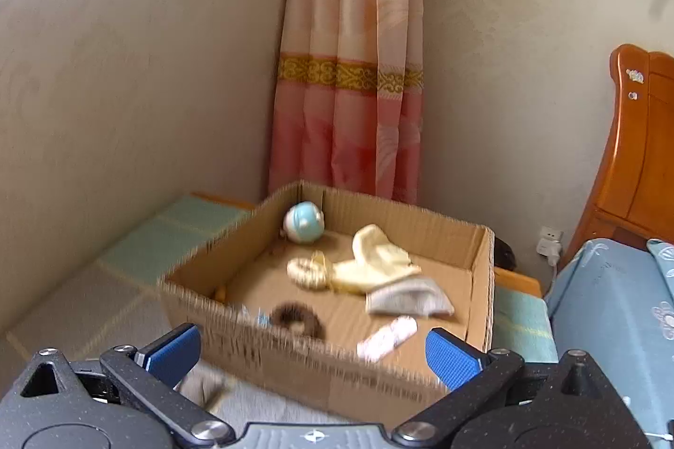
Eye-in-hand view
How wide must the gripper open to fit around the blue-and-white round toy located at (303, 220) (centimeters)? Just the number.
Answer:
4.8
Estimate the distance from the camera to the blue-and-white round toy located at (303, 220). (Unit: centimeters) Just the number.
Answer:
40.9
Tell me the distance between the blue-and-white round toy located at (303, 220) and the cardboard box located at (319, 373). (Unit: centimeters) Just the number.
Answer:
21.4
